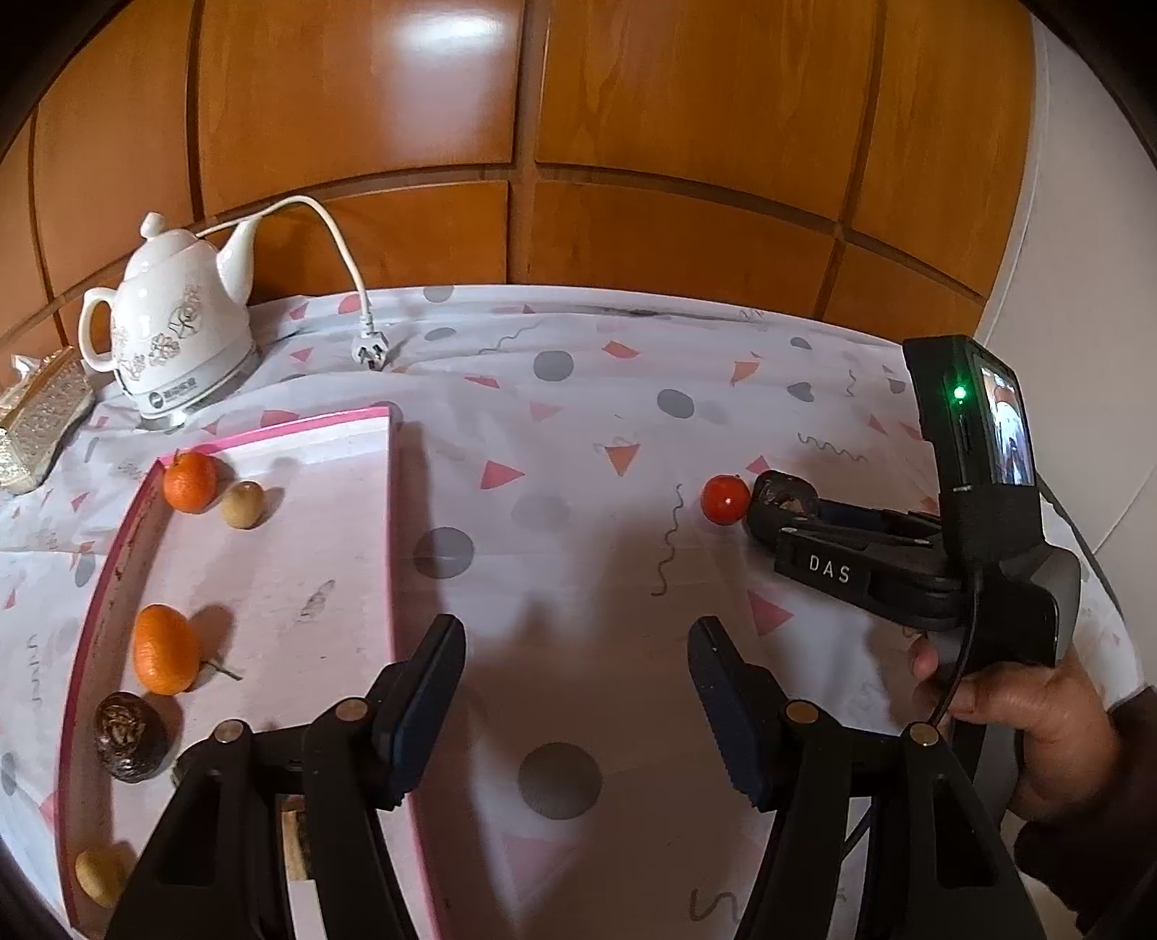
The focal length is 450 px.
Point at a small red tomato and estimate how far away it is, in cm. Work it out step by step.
Position in the image: (724, 497)
Edge pixels: (725, 475), (725, 525)
Size in the image = 525 − 475 = 50 px
Physical size ≈ 2.9 cm
Distance = focal length × physical size ÷ size in the image = 450 × 2.9 ÷ 50 = 26.1 cm
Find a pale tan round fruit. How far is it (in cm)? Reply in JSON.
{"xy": [243, 504], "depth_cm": 19.4}
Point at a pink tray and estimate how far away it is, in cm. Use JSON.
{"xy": [287, 601], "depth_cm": 17.7}
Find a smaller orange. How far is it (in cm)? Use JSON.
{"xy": [194, 468], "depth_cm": 19.5}
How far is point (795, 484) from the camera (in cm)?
23.9
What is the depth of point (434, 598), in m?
0.19
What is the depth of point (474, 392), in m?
0.30
